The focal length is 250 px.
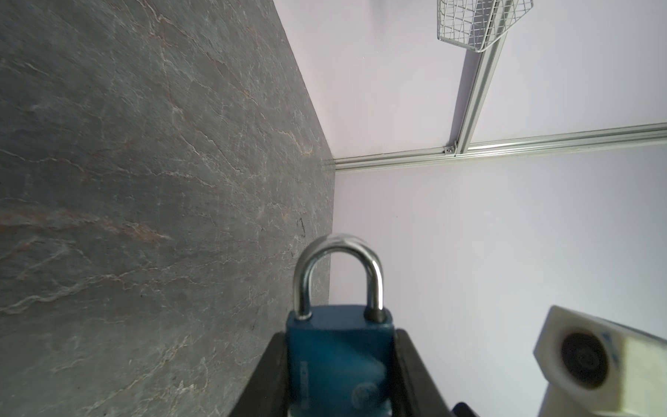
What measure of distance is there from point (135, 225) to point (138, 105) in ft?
0.27

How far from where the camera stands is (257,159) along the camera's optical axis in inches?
13.45

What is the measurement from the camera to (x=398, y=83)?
0.59 metres

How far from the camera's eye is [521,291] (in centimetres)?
61.7

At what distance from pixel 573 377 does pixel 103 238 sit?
254 millimetres

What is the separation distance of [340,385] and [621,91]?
2.908ft

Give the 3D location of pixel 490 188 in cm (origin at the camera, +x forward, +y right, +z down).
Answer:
(72.5, 45.6, -5.4)

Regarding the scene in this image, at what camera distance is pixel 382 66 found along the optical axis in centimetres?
55.4

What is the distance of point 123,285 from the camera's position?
0.17 meters

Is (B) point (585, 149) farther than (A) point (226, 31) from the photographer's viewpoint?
Yes

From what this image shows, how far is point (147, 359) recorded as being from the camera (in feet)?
0.59

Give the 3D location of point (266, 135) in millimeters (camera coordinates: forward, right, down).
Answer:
(368, -99, -100)

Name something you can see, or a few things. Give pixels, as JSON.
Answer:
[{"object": "polished steel U-shackle", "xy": [339, 270]}]

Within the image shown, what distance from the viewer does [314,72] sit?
56.3cm

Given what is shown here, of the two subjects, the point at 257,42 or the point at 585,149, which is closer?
the point at 257,42

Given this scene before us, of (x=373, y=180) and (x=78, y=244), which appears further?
(x=373, y=180)

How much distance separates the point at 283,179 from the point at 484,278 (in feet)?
1.86

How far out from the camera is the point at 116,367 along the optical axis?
0.530 ft
